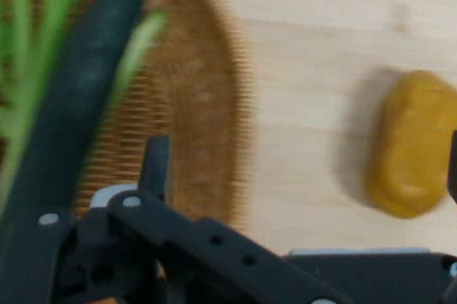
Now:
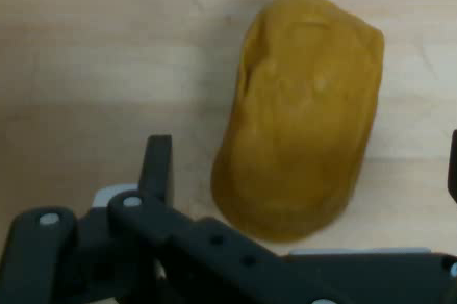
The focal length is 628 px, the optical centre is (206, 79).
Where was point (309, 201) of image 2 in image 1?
[432, 192]
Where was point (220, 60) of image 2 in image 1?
[363, 107]
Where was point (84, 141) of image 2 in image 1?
[278, 148]
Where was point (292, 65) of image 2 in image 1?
[423, 113]
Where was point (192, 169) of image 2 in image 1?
[344, 173]
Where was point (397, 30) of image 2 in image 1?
out of view
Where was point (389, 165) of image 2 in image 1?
out of view
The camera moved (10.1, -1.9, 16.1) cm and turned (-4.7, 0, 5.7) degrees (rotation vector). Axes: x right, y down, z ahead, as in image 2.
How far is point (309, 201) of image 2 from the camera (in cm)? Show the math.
Same point in image 1: (432, 192)
Lens distortion: small
With the camera's turn undone = (432, 192) rotated by (4.7, 0, -5.7) degrees = (437, 117)
Disparity in x = 437 - 309 = 128 px
Pixels from centre = 437 - 206 = 231 px
Depth = (focal length × move right - pixels from centre × move ahead) / disparity = (628 × 10.1 - 231 × 16.1) / 128 = (6342.8 - 3719.1) / 128 = 2623.7 / 128 = 20.5 cm
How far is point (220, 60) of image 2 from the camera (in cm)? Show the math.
Same point in image 1: (363, 107)
Lens distortion: small
With the camera's turn undone = (363, 107) rotated by (4.7, 0, -5.7) degrees = (363, 40)
Disparity in x = 363 - 220 = 143 px
Pixels from centre = 363 - 206 = 157 px
Depth = (focal length × move right - pixels from centre × move ahead) / disparity = (628 × 10.1 - 157 × 16.1) / 143 = (6342.8 - 2527.7) / 143 = 3815.1 / 143 = 26.7 cm
